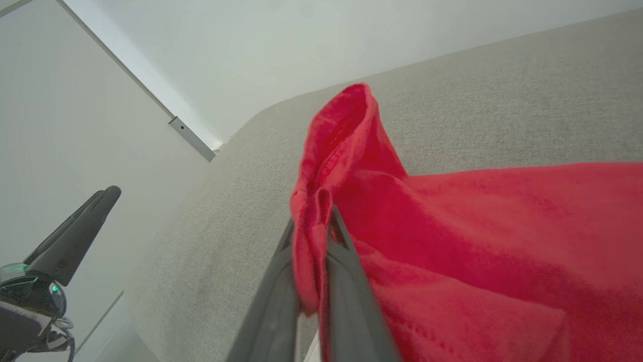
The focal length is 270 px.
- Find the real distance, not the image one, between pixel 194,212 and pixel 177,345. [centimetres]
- The distance is about 23.0 cm.
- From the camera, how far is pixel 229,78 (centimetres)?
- 86.1 cm or so.
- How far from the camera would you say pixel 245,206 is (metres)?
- Pixel 245,206 sits about 0.347 m away.
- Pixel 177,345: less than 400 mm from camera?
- yes
